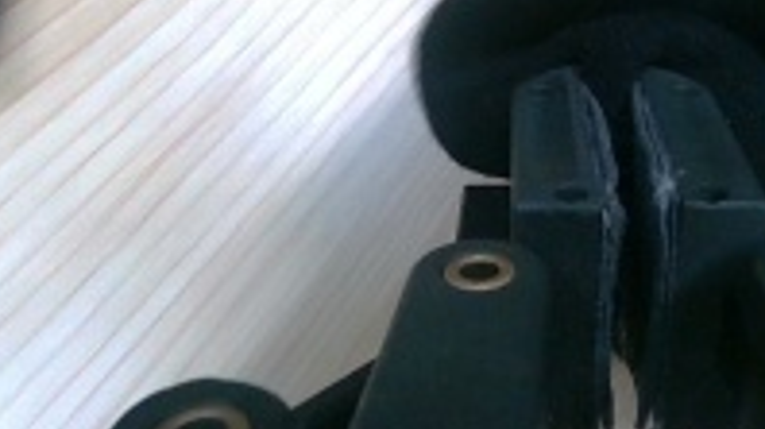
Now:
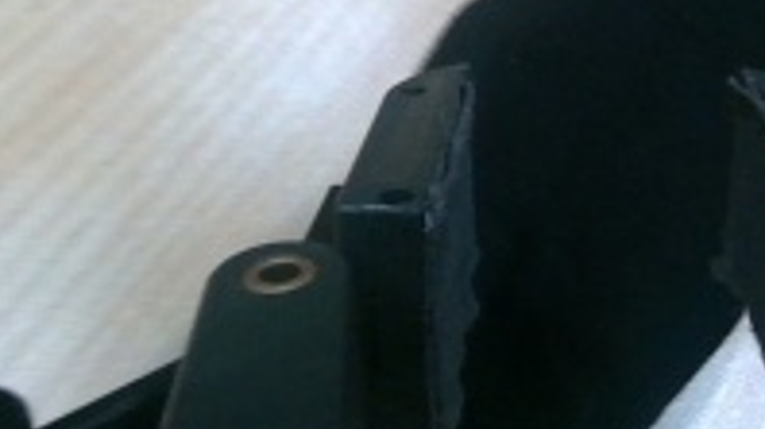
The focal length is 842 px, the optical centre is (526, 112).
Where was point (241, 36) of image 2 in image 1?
[159, 290]
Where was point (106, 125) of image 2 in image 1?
[5, 408]
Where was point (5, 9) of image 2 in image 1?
out of view
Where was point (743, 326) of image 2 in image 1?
out of view
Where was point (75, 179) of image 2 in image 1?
out of view
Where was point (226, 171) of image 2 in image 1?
out of view
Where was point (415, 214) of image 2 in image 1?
on the gripper
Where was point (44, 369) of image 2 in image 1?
out of view
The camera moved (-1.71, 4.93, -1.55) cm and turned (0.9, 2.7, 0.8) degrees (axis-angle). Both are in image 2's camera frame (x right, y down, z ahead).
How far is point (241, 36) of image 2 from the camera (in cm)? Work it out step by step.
Match in image 1: (159, 290)
Lens distortion: small
Without the rotation = (159, 290) rotated by (-0.9, -2.7, -0.8) degrees = (112, 313)
Shift in y = 313 - 36 = 277 px
Pixels from centre = 313 - 112 = 201 px
Depth = (focal length * move down - pixels from centre * move ahead) / shift = (842 * 4.93 - 201 * (-1.55)) / 277 = (4151.06 - (-311.55)) / 277 = 4462.61 / 277 = 16.1 cm
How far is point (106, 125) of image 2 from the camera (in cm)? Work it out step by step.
Match in image 1: (5, 408)
Lens distortion: small
Without the rotation = (5, 408) rotated by (-0.9, -2.7, -0.8) degrees = (-50, 440)
Shift in y = 440 - 125 = 315 px
Pixels from centre = 440 - 112 = 328 px
Depth = (focal length * move down - pixels from centre * move ahead) / shift = (842 * 4.93 - 328 * (-1.55)) / 315 = (4151.06 - (-508.4)) / 315 = 4659.46 / 315 = 14.8 cm
